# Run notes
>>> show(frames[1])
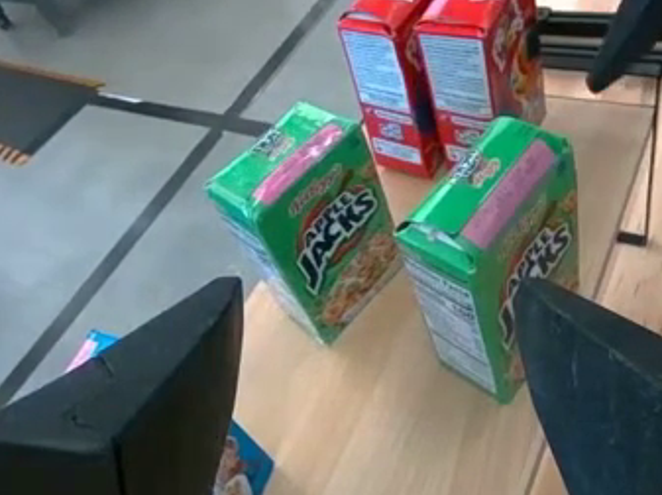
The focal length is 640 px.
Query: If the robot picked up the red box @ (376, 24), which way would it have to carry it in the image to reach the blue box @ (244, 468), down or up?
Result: down
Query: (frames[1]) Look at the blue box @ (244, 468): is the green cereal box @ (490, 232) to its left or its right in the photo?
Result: right
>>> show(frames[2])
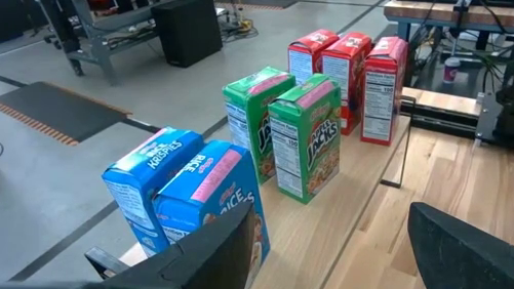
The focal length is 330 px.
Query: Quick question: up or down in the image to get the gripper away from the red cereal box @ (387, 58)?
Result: down
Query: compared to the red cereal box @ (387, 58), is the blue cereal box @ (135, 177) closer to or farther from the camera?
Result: closer
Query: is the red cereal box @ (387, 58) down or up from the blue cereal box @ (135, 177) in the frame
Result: up
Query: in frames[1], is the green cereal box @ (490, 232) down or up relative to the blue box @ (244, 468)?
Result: up
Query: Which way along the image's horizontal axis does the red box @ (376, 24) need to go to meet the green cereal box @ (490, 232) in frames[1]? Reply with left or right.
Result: right
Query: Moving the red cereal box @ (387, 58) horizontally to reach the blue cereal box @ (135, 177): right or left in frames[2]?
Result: left
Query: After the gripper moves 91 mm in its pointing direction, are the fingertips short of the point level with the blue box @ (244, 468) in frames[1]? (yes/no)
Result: yes
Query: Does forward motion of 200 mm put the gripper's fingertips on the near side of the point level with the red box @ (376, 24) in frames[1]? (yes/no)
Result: yes
